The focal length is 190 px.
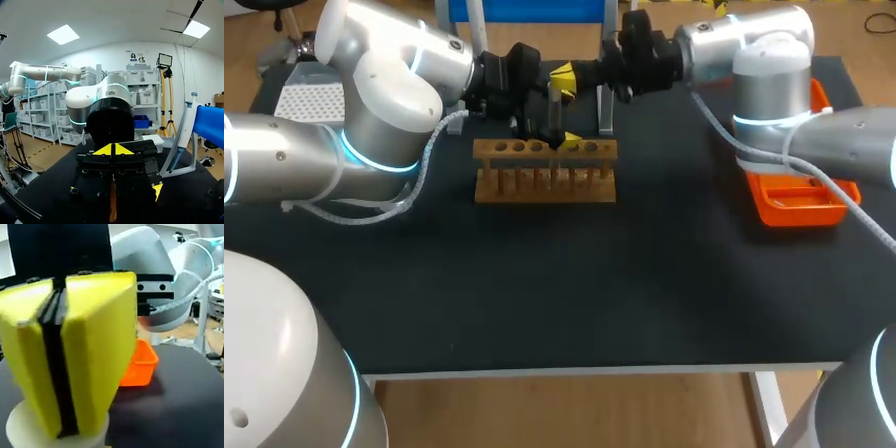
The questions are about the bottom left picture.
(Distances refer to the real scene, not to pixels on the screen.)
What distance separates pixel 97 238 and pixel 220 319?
16.817 ft

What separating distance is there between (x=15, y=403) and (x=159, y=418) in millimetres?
305

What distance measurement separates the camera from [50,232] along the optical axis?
0.117 meters

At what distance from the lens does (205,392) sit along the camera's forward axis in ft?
1.357

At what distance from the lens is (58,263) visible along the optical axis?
0.122 metres

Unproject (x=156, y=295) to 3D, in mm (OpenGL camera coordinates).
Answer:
(29, 27, -123)

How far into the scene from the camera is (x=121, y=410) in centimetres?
35.3

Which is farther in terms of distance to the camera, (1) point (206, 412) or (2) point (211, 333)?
(2) point (211, 333)

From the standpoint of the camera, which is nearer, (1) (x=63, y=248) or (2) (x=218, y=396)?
(1) (x=63, y=248)

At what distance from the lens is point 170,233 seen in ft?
15.556

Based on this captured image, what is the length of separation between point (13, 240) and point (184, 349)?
2.113 feet

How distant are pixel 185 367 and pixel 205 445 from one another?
0.285 metres

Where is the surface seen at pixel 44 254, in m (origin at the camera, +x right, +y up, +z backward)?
(-0.043, 0.059, -0.121)

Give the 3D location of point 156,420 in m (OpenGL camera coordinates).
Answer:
(0.085, -0.150, -0.326)

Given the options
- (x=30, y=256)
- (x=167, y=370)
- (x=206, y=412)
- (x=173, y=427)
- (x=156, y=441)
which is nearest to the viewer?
(x=30, y=256)

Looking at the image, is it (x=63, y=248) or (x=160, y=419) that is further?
(x=160, y=419)

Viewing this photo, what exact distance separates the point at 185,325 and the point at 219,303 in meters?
1.659

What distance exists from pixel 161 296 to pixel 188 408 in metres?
0.314

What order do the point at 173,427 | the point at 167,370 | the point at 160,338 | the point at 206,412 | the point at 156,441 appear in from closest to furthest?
the point at 156,441 → the point at 173,427 → the point at 206,412 → the point at 167,370 → the point at 160,338

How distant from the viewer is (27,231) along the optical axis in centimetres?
11.4

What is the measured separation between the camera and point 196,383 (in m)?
0.446

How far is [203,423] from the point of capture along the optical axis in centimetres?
31.2

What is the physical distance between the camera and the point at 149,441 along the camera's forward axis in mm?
275
